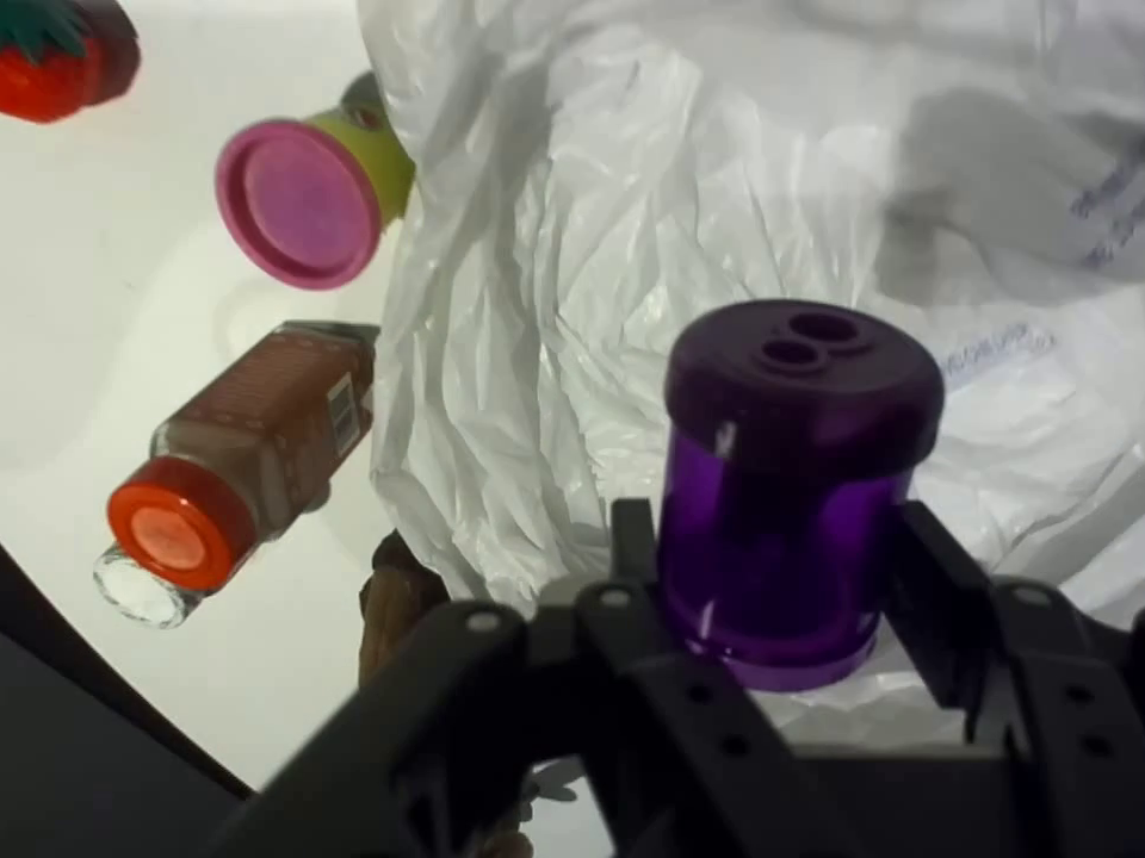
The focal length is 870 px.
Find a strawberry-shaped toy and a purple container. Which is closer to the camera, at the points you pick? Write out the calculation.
Strawberry-shaped toy: at (23, 70), depth ≈ 27.5 cm
Purple container: at (774, 538), depth ≈ 13.7 cm
Comparison: 13.7 < 27.5
Closer: purple container
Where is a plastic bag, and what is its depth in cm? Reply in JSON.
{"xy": [632, 178], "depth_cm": 27.1}
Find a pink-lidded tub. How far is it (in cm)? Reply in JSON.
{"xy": [304, 201], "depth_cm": 26.2}
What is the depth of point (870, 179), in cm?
26.0
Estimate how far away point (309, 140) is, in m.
0.248
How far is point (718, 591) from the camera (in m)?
0.143
